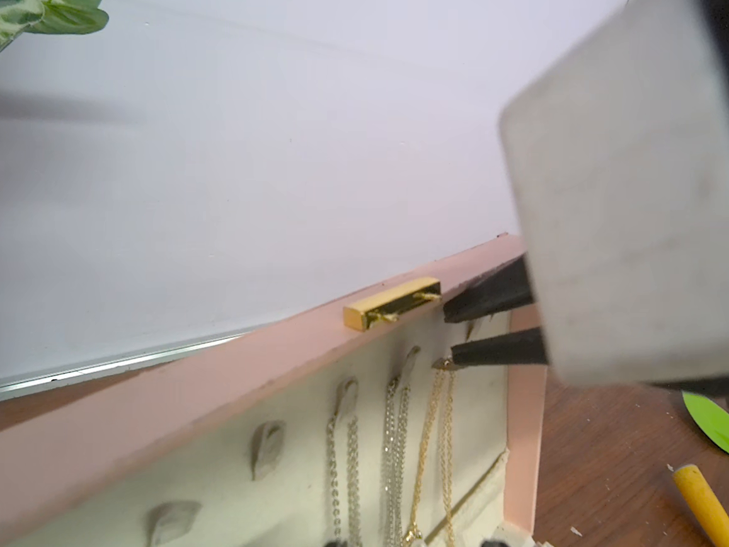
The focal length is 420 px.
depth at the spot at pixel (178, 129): 0.39 m
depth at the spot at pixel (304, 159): 0.46 m
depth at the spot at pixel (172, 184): 0.41 m
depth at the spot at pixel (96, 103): 0.35 m
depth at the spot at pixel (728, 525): 0.32 m
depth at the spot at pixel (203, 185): 0.42 m
